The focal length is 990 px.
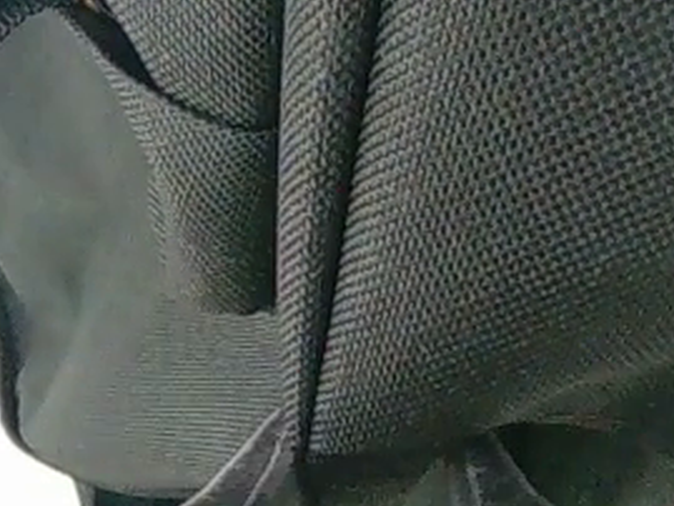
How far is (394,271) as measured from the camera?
10.1 cm

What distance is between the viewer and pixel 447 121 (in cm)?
8.9

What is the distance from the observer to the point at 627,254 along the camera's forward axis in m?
0.10

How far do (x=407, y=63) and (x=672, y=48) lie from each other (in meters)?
0.02

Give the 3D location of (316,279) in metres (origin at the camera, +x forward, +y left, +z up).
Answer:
(0.108, 0.002, -0.003)

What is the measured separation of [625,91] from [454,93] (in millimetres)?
15

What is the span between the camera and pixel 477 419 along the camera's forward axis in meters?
0.12

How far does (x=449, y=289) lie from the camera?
0.329ft

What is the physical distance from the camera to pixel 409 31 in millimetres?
88

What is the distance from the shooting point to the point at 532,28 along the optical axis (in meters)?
0.08

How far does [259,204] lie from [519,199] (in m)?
0.05

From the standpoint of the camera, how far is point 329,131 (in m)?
0.10

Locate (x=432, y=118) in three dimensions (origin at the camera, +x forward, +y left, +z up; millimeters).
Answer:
(90, -9, 12)

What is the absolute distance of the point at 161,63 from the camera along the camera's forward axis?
4.90 inches

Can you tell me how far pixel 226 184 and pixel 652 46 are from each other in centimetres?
6.3

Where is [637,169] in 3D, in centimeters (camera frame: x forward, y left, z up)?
(9.0, -2.8, 0.8)

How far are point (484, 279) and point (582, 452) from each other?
5.1 centimetres
